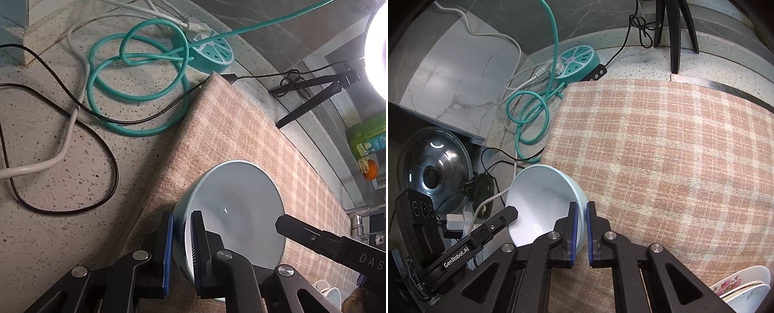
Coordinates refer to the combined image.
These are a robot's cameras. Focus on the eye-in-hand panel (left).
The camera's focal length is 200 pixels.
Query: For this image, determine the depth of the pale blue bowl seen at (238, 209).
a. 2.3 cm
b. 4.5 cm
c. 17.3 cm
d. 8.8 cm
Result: c
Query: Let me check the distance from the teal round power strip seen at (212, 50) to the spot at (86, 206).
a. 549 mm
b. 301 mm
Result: b
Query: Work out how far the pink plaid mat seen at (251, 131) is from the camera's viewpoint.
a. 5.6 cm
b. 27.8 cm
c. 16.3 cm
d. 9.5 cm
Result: b
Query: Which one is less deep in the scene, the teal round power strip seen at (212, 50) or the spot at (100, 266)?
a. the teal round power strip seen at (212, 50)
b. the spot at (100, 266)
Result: b
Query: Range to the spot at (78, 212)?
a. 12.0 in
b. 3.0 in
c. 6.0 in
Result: c
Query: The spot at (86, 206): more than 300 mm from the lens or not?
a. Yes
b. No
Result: b
